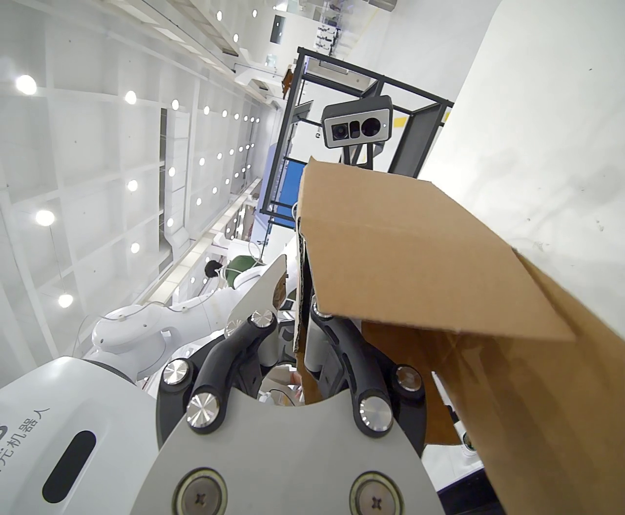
**whats closer to the camera the spot at pixel (82,289) or the spot at pixel (125,349)
Options: the spot at pixel (82,289) | the spot at pixel (125,349)**
the spot at pixel (125,349)

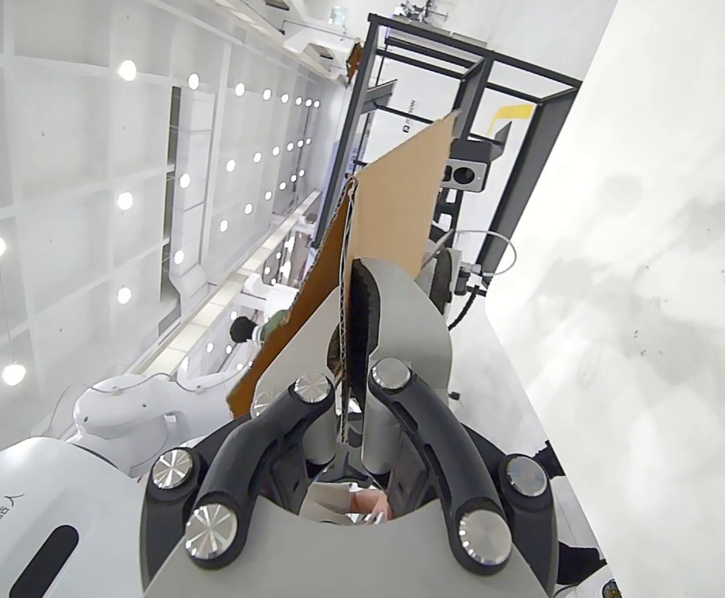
**whats closer to the camera the spot at pixel (621,490) or the spot at pixel (60,353)
Options: the spot at pixel (621,490) | the spot at pixel (60,353)**
the spot at pixel (621,490)

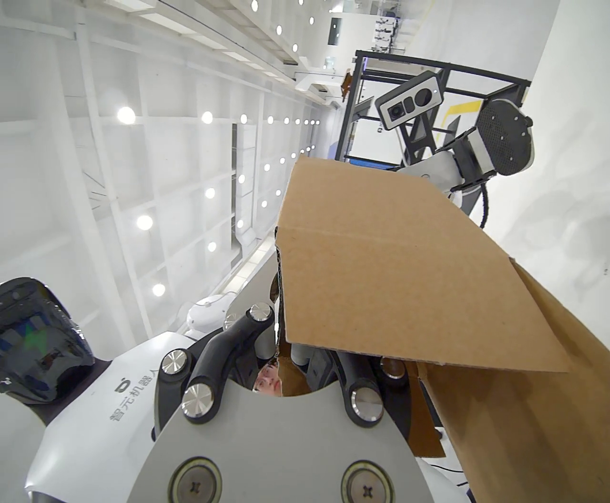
**whats closer to the camera the spot at pixel (229,364) or the spot at pixel (457,170)
Options: the spot at pixel (457,170) | the spot at pixel (229,364)**
the spot at pixel (229,364)

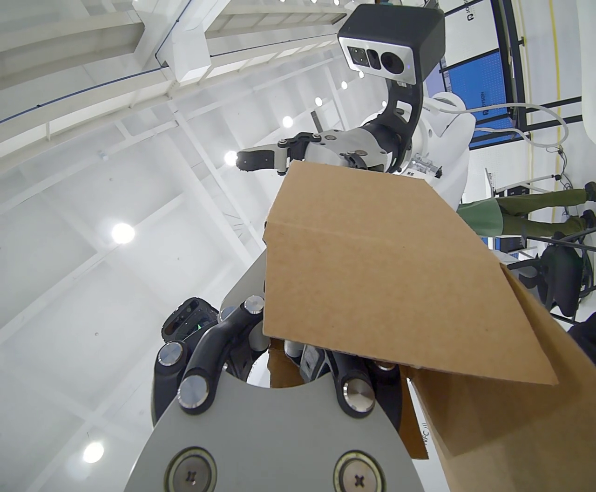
**whats closer to the camera the spot at pixel (103,352) or the spot at pixel (350,113)
Options: the spot at pixel (350,113) | the spot at pixel (103,352)**
the spot at pixel (103,352)

